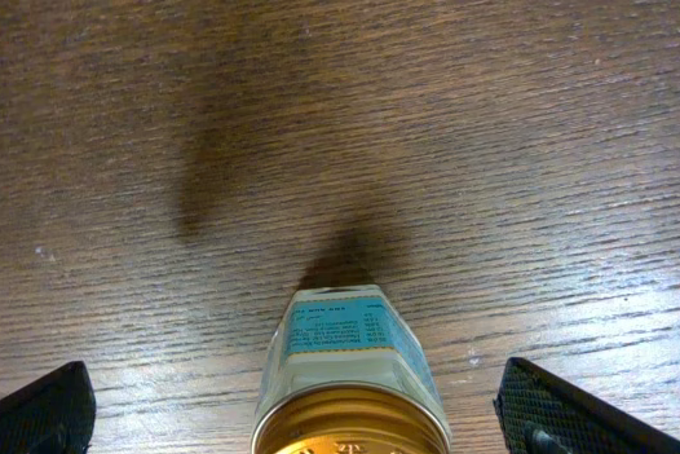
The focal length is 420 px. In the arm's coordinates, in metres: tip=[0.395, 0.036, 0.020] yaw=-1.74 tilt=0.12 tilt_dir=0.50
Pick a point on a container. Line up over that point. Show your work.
Container: pixel (348, 411)
Going straight down, the gripper lands at: (296, 382)
Gap right in the image ≈ 0.011 m
Gap up in the image ≈ 0.006 m, after correcting for the viewing angle (in raw pixels, the point is below the landing spot)
Image right, in the arm's axes = (cos(yaw), sin(yaw)) = (cos(-1.74), sin(-1.74)) = (-0.168, -0.986)
Image up, in the arm's axes = (-sin(yaw), cos(yaw)) = (0.986, -0.168)
Move = gap right × image right + gap up × image up = 0.011 × (-0.168, -0.986) + 0.006 × (0.986, -0.168) = (0.004, -0.012) m
Goal = tip + move = (0.395, 0.036) + (0.004, -0.012) = (0.399, 0.024) m
Length of the move = √(0.004² + (-0.012)²) = 0.013 m
Lined up before the move (within 0.02 m)? 0.013 < 0.02, so yes
